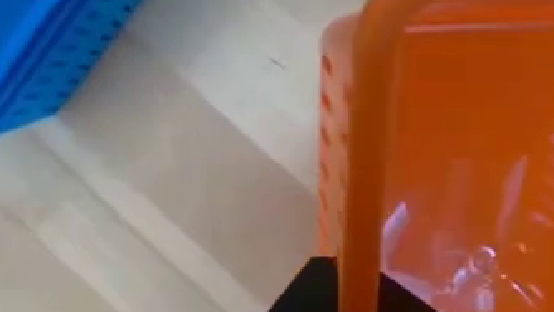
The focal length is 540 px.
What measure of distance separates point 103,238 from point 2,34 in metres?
0.092

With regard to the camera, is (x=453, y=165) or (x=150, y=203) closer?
(x=453, y=165)

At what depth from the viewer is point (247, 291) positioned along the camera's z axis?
22.2cm

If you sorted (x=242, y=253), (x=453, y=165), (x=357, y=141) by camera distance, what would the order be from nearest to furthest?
(x=357, y=141) < (x=453, y=165) < (x=242, y=253)

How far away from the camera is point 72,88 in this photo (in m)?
0.223

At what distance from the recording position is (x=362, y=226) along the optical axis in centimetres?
6.8

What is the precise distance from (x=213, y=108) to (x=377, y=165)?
16.3cm

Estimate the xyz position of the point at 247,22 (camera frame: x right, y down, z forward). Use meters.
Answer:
(-0.012, -0.053, 0.220)

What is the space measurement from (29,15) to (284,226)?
11.8 cm

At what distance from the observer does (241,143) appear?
0.221 meters

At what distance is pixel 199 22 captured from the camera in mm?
223

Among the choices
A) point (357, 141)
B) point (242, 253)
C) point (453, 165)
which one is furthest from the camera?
point (242, 253)

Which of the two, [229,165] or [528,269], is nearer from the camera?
[528,269]

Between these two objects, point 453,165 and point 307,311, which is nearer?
point 307,311

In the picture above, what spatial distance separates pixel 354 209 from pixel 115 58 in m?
0.183

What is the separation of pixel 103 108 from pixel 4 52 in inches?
2.57

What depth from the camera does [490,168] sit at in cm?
17.3

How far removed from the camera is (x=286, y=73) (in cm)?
21.9

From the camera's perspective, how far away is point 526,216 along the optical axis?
0.177 m

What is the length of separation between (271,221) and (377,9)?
165 mm

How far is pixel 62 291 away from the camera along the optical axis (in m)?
0.232

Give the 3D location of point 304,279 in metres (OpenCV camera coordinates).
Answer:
(0.005, 0.021, 0.090)

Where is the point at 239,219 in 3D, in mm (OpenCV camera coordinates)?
(-15, 26, 222)
